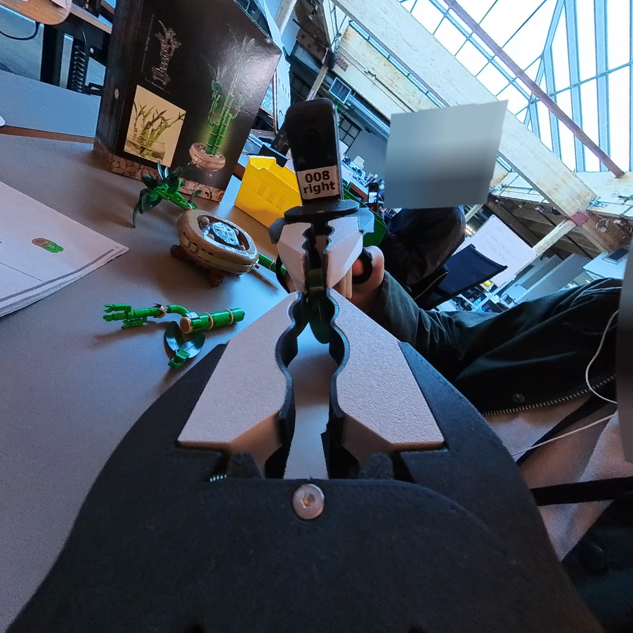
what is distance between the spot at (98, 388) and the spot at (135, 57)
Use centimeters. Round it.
39 cm
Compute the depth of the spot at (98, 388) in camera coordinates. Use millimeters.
178 mm
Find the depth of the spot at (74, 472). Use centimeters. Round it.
14 cm
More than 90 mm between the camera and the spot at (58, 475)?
Yes
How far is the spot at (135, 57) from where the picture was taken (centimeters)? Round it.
32 cm
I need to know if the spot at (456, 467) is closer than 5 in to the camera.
Yes
